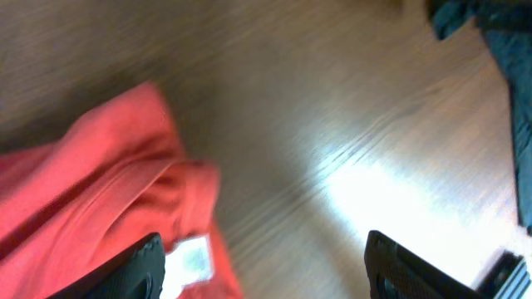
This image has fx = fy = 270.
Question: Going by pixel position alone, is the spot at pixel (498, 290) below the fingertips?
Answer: Yes.

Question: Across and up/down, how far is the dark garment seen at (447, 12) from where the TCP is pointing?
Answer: Just 23.7 centimetres to the right and 8.0 centimetres up.

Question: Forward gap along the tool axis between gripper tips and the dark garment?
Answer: The dark garment is 32.3 centimetres ahead.

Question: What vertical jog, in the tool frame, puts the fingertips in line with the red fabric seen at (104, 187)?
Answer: The up/down offset of the red fabric seen at (104, 187) from the tool axis, in the gripper frame, is 3.8 centimetres down.

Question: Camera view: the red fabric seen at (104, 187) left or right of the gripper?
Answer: left

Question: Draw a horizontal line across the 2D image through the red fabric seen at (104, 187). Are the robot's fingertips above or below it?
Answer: The robot's fingertips appear below the red fabric seen at (104, 187) in the 2D image.

